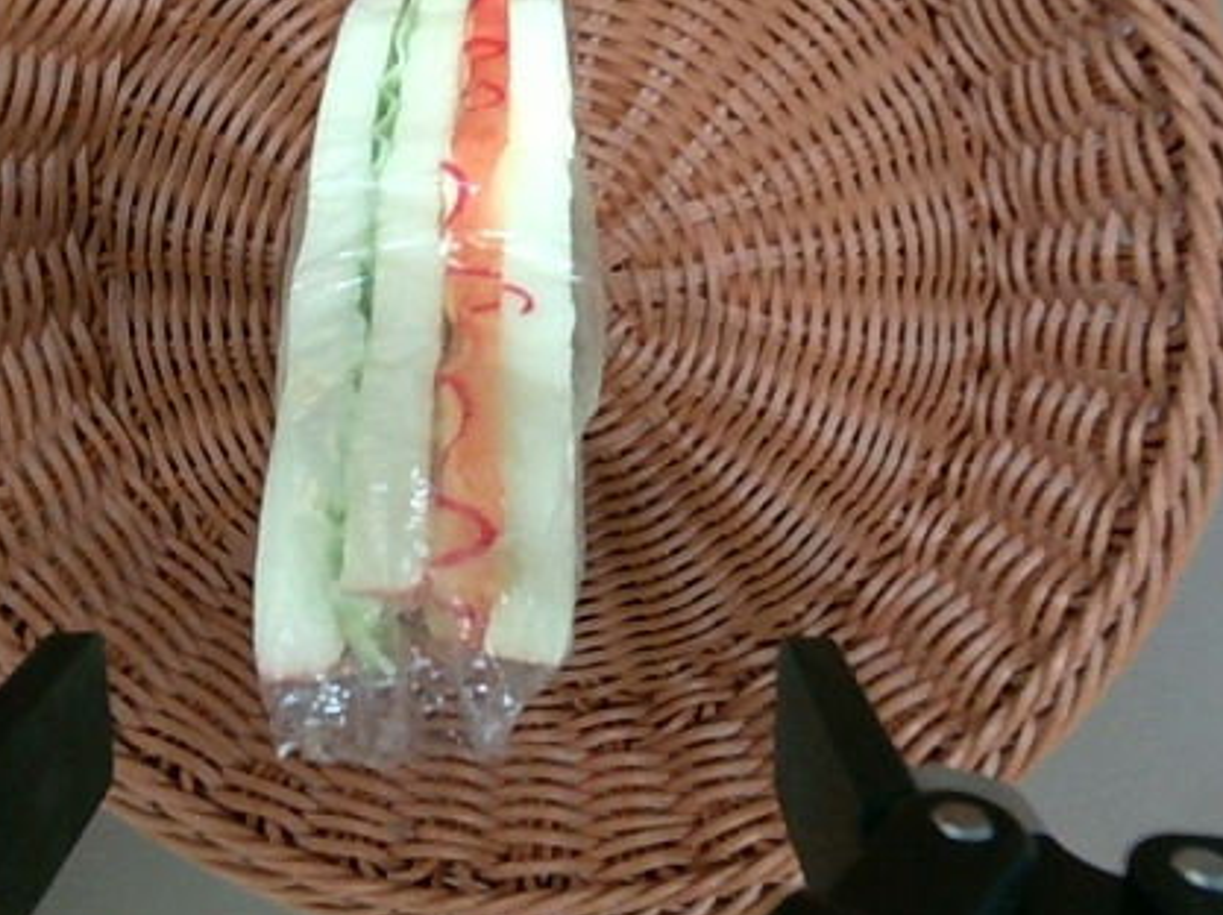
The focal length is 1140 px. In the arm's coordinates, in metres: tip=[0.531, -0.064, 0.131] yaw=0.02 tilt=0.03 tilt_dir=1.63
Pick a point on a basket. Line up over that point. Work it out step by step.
Basket: at (916, 115)
Where the gripper would land: (453, 644)
Gap right in the picture ≈ 0.102 m
Gap up in the picture ≈ 0.078 m
Picture right, in the arm's axes = (cos(yaw), sin(yaw)) = (cos(0.02), sin(0.02)) = (1.000, 0.020)
Picture up, in the arm's axes = (-sin(yaw), cos(yaw)) = (-0.020, 1.000)
Move = gap right × picture right + gap up × picture up = 0.102 × (1.000, 0.020) + 0.078 × (-0.020, 1.000) = (0.100, 0.080) m
New position = tip + move = (0.531, -0.064) + (0.100, 0.080) = (0.631, 0.016) m
Distance to move = √(0.100² + 0.080²) = 0.128 m
Lined up before the move (within 0.02 m)? 0.128 ≥ 0.02, so no
